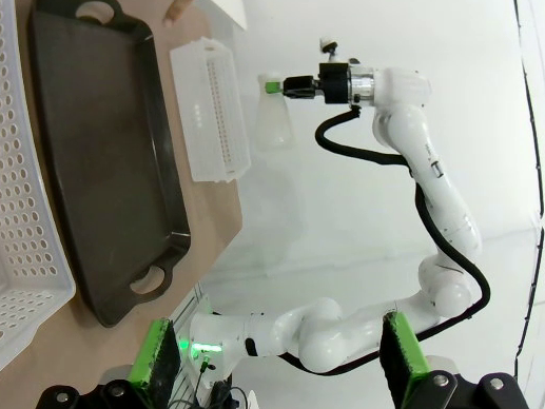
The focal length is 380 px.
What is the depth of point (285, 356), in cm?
99.7
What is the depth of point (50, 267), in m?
0.280
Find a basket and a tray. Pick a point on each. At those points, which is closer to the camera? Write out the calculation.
Basket: at (205, 75), depth ≈ 68.1 cm
Tray: at (103, 120), depth ≈ 46.8 cm
Compare the depths: 46.8 < 68.1
Closer to the camera: tray
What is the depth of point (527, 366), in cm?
165.5
